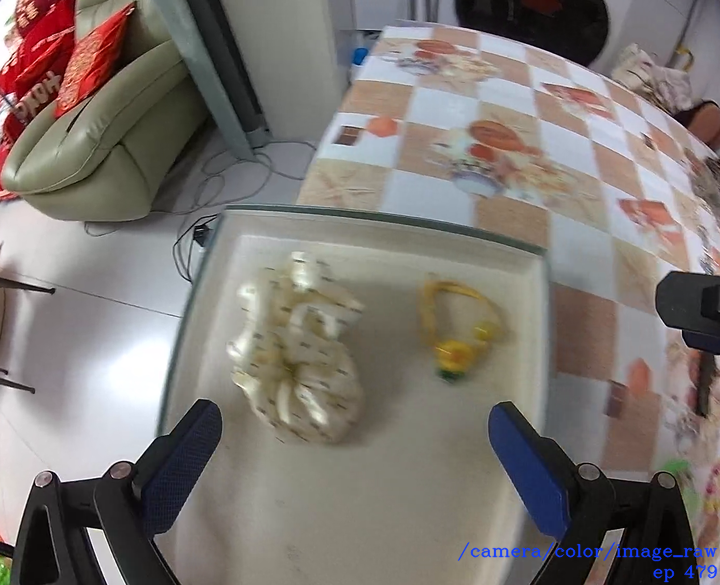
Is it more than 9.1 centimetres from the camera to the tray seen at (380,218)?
yes
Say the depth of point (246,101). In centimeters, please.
80.4 centimetres
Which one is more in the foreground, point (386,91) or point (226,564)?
point (226,564)
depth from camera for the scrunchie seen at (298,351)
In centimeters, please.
15.3 centimetres
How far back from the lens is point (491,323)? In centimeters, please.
18.8 centimetres
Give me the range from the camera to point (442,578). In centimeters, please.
13.2 centimetres
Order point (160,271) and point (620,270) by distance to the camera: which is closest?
point (620,270)
